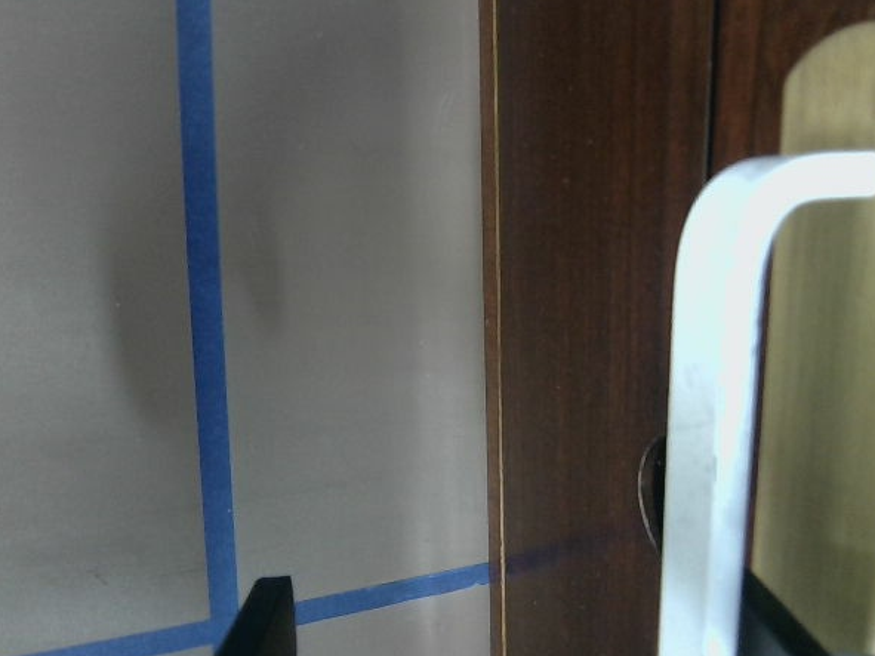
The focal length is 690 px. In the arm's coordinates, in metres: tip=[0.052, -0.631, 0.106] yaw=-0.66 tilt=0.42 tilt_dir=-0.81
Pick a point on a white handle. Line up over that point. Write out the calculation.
White handle: at (735, 219)
Going straight down, the gripper lands at: (362, 448)
Gap right in the image ≈ 0.017 m
Gap up in the image ≈ 0.084 m
Image right, in the arm's axes = (cos(yaw), sin(yaw)) = (cos(-0.66), sin(-0.66)) = (0.790, -0.613)
Image up, in the arm's axes = (-sin(yaw), cos(yaw)) = (0.613, 0.790)
Move = gap right * image right + gap up * image up = 0.017 * (0.790, -0.613) + 0.084 * (0.613, 0.790) = (0.065, 0.056) m
Target = tip + move = (0.052, -0.631) + (0.065, 0.056) = (0.117, -0.575) m
Distance to move = sqrt(0.065^2 + 0.056^2) = 0.086 m
Lined up before the move (within 0.02 m)? 0.086 >= 0.02, so no
